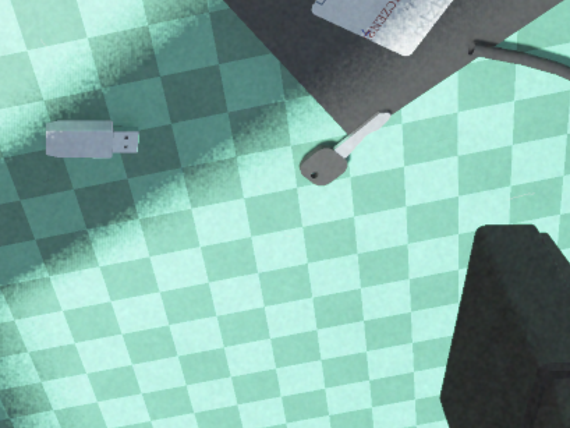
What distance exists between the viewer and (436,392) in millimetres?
632

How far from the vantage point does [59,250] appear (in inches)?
19.88

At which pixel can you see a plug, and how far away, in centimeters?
(89, 138), 45.2 centimeters

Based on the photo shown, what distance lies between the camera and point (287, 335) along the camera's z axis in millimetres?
575

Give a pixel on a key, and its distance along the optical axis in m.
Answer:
(335, 158), 0.488 m

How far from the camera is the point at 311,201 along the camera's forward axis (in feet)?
1.679

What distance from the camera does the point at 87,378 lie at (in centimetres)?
57.3

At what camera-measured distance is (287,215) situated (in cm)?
51.5

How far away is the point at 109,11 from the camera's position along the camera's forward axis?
1.384ft
